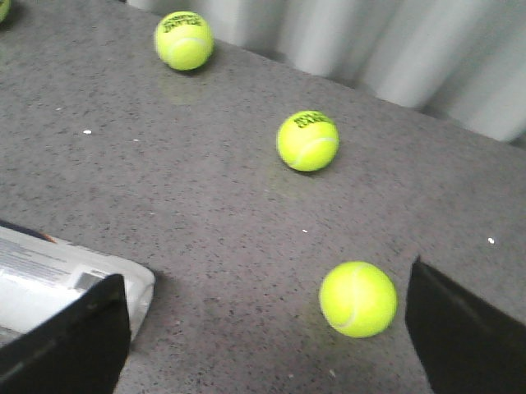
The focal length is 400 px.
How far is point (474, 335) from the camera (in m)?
0.082
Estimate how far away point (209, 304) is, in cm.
38.0
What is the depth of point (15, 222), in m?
0.391
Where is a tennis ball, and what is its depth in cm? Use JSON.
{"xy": [357, 291], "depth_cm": 34.7}
